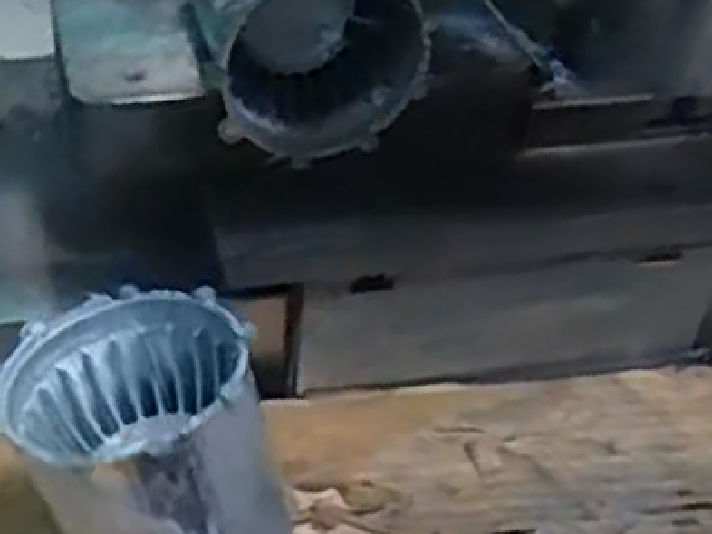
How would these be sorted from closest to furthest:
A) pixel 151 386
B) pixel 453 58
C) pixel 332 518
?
1. pixel 151 386
2. pixel 332 518
3. pixel 453 58

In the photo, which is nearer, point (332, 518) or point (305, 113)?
point (332, 518)

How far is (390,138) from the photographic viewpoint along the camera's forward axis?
543 millimetres

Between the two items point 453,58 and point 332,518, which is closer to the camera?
point 332,518

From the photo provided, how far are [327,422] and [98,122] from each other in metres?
0.176

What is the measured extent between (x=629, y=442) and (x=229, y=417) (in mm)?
249

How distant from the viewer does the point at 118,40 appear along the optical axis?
1.782 ft

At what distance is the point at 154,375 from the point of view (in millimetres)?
459

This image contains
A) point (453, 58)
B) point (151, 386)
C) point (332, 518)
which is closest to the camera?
point (151, 386)

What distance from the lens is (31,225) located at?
571 mm

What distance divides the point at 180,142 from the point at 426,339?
0.510 ft

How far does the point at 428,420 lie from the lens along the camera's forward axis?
22.24 inches

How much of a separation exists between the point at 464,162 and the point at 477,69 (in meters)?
0.045

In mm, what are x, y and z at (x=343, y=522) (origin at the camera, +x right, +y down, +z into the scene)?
(-5, 112, 507)

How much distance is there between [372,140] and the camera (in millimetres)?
542

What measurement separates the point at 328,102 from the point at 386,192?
60 mm

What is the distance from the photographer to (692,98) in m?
0.588

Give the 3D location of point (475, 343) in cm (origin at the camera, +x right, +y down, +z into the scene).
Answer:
(5.9, 3.8, 58.8)

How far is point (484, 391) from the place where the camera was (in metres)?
0.587

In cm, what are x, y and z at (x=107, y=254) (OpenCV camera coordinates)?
(-12.2, -0.7, 56.8)

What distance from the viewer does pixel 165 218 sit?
559mm

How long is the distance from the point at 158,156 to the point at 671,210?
0.776 feet

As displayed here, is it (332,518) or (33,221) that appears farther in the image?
(33,221)
